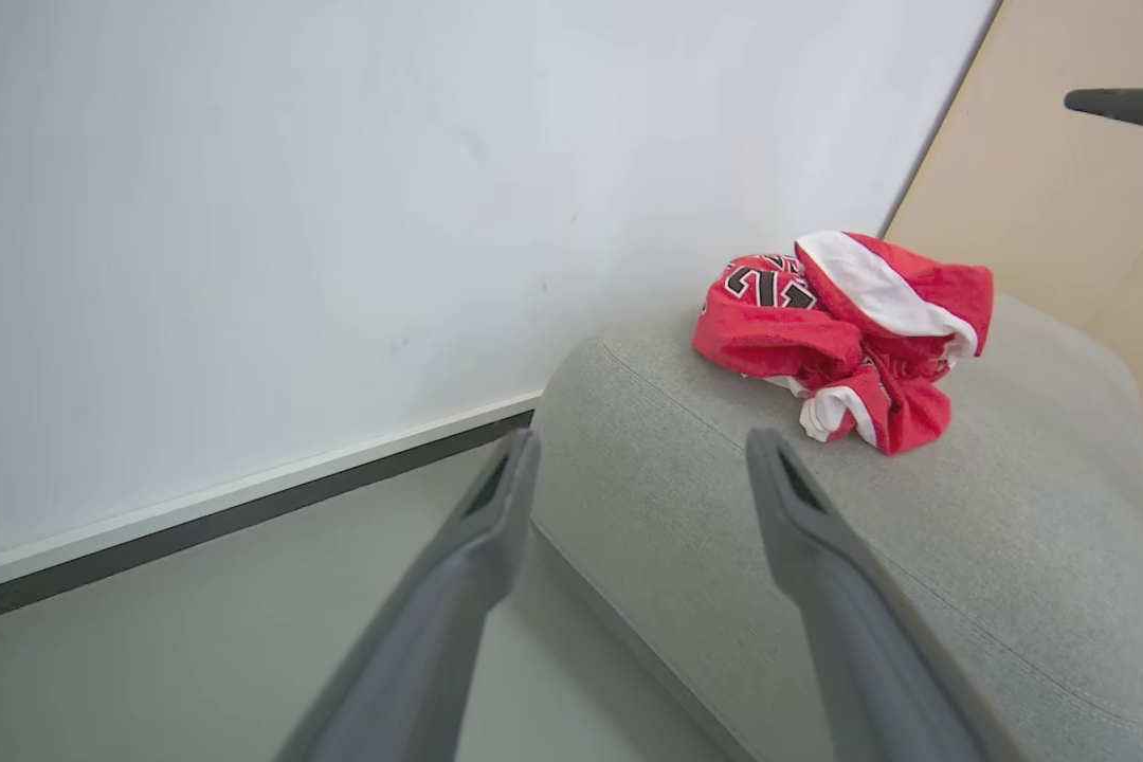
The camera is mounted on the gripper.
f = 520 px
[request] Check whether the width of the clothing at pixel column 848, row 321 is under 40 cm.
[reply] Yes.
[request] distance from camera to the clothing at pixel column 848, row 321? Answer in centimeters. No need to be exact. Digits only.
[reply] 41
